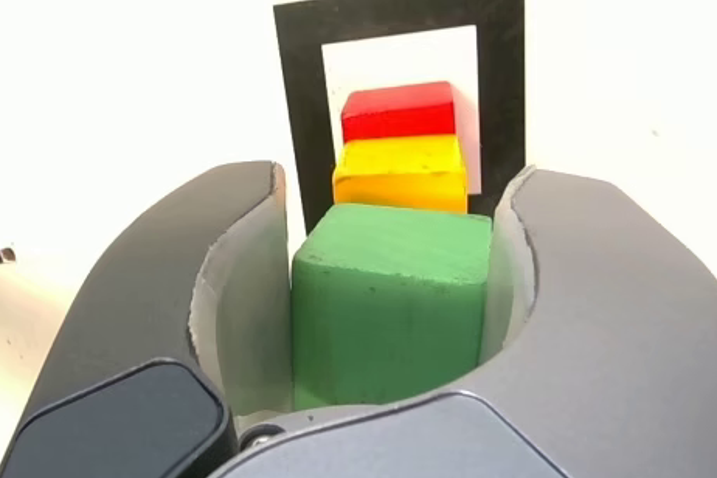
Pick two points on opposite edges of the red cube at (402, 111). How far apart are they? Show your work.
Real span ≈ 3.9 cm
Edge pixels: (342, 116), (454, 107)
Span in pixels = √((454 − 342)² + (116 − 107)²) = 112 px
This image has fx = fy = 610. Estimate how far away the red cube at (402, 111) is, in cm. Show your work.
Distance from the camera = focal length × real span / span in pixels = 610 × 3.9 / 112 = 21.2 cm
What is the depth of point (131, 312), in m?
0.081
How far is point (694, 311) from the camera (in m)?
0.070
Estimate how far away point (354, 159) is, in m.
0.201
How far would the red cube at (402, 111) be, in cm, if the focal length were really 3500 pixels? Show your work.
Distance from the camera = focal length × real span / span in pixels = 3500 × 3.9 / 112 = 121.9 cm
